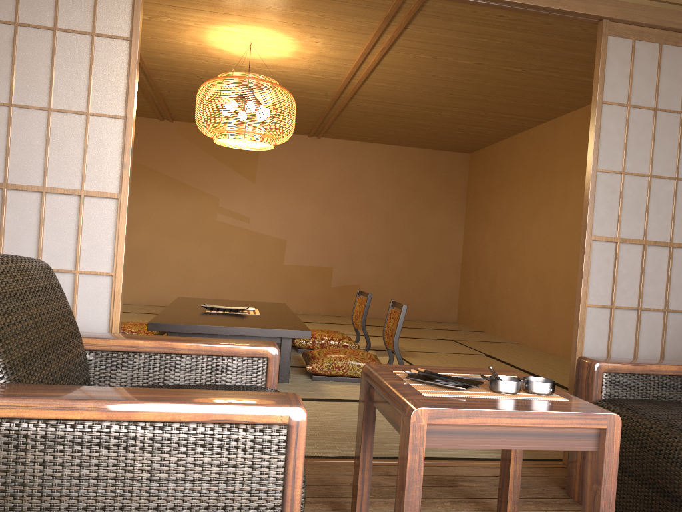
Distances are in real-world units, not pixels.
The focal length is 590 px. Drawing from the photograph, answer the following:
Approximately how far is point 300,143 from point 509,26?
4533mm

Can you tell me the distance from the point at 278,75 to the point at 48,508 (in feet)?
16.4

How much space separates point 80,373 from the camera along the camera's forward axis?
66.0 inches

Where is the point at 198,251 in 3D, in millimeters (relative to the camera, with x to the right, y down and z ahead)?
(-1947, -220, 8046)

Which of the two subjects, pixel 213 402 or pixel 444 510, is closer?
pixel 213 402

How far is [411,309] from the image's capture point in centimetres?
860

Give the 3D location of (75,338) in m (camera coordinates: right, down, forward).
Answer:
(-0.77, 0.20, 1.71)

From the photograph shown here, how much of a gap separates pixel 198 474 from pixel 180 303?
392cm

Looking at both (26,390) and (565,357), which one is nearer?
(26,390)

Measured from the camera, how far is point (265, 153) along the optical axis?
8167 mm

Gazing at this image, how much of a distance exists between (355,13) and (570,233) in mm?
3219

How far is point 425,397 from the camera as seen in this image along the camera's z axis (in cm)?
147

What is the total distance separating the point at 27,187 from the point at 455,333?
589 cm

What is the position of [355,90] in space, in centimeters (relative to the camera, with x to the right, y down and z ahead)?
(14, -174, 579)

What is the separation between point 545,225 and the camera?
21.1ft

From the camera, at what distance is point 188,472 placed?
1143mm

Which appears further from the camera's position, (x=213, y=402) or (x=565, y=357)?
(x=565, y=357)

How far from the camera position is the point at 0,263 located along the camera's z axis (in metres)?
1.40

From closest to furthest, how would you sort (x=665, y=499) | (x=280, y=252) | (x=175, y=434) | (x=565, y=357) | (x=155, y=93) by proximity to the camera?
(x=175, y=434)
(x=665, y=499)
(x=565, y=357)
(x=155, y=93)
(x=280, y=252)

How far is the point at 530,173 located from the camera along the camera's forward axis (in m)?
6.83

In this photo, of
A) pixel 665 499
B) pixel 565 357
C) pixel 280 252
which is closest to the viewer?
pixel 665 499

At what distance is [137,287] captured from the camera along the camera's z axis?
7.92 metres

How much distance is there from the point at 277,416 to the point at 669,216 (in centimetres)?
326
